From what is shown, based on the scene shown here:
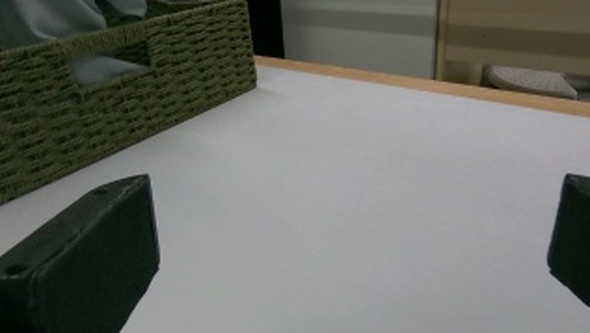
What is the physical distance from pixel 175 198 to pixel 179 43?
199 mm

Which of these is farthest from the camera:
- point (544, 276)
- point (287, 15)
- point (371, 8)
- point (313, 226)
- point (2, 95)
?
point (287, 15)

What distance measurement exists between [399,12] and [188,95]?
1256mm

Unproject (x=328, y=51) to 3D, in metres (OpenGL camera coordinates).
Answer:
(0.149, 0.509, -1.770)

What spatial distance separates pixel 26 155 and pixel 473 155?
0.399 m

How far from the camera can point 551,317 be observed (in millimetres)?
206

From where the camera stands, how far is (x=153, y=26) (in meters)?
0.428

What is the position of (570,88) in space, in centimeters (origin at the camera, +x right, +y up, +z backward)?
(115.9, 32.9, -163.0)

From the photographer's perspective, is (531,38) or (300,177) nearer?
(300,177)

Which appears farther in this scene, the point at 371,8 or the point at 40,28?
the point at 371,8

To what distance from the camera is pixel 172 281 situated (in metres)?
0.261

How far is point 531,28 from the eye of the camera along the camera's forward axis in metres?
1.287

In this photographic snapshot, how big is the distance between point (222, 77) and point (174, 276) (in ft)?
1.013

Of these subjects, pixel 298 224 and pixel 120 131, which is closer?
pixel 298 224

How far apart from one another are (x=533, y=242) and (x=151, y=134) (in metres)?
0.383

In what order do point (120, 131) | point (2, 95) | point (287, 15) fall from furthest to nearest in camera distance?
point (287, 15), point (120, 131), point (2, 95)

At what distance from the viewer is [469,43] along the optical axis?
1.439 meters

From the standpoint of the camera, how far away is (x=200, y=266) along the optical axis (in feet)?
0.886

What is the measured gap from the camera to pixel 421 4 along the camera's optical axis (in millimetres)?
1449

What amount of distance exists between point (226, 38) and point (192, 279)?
0.333 meters

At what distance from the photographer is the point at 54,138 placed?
1.260ft

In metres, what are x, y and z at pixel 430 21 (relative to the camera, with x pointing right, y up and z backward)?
(0.501, 0.535, -1.456)

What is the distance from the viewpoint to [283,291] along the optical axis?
0.244m
